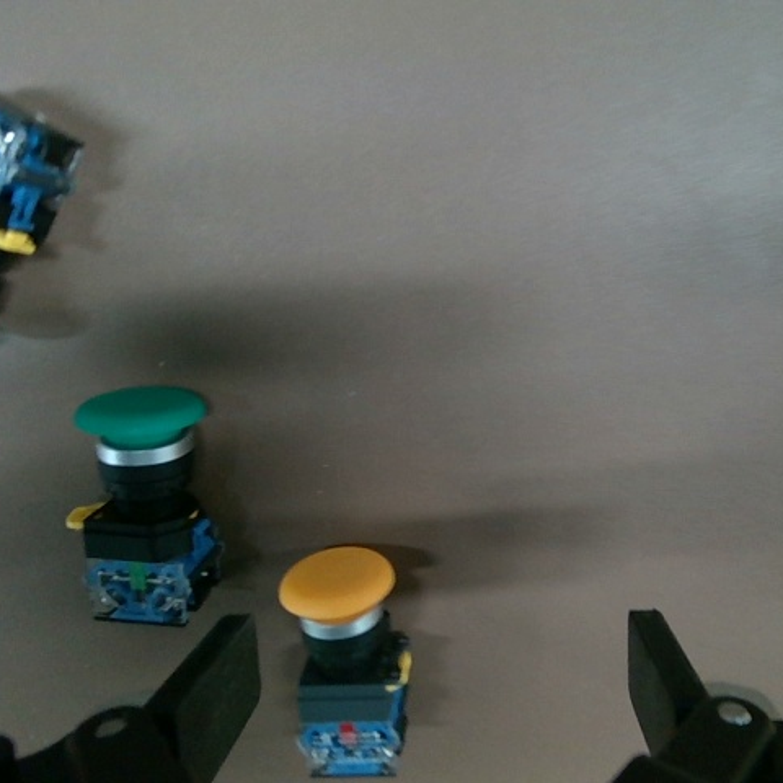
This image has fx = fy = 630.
the yellow button at (335, 586) span across	3.9 centimeters
the yellow button at (335, 586) depth	21.6 centimeters
